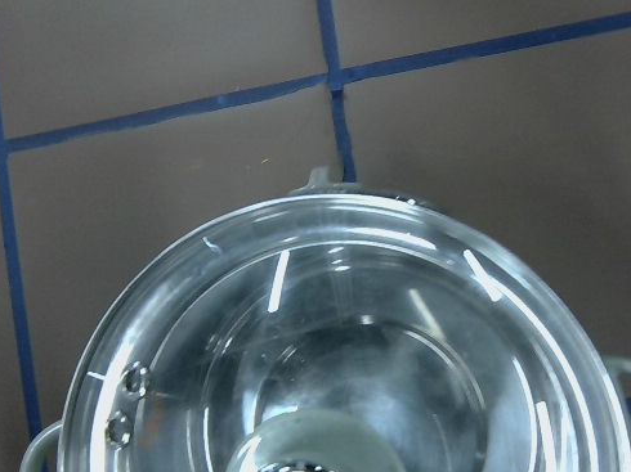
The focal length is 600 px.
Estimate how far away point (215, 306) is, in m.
0.293
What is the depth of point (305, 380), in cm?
33.8
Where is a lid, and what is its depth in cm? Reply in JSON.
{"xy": [366, 308], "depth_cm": 32.2}
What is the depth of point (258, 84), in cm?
40.2
